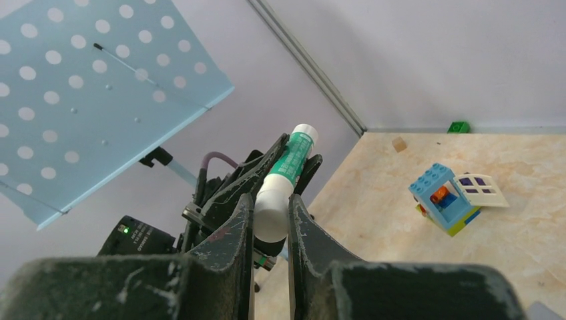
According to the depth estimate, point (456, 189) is 459 mm from the camera.
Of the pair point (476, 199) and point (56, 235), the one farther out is point (56, 235).
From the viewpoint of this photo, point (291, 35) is 822 mm away.
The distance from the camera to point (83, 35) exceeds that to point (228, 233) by 342 mm.
